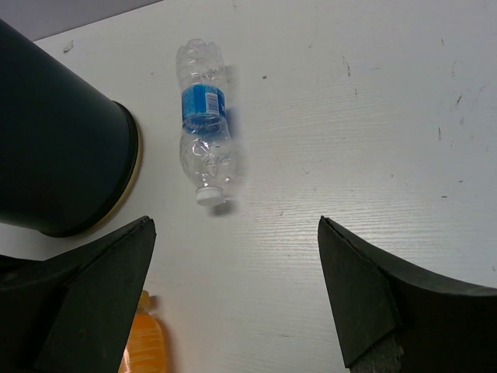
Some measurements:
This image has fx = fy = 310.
Prompt: depth of the bin at (54,140)
Measure in cm.
Response: 34 cm

Prompt: Could you estimate how far the orange bottle at (144,345) is from the camera, in cm?
Response: 32 cm

Prompt: Estimate the distance between the camera and pixel (242,295). Measure in cm.
Response: 34 cm

Prompt: Work out whether pixel (246,211) or pixel (116,84) is the more distant one.
Response: Pixel (116,84)

Prompt: Out of pixel (58,49) and pixel (386,105), which one is the farther away?
Response: Pixel (58,49)

Prompt: How far from the camera would you say pixel (119,223) is, in cm?
Response: 43 cm

Prompt: Depth reading at pixel (484,95), in cm?
Response: 31 cm

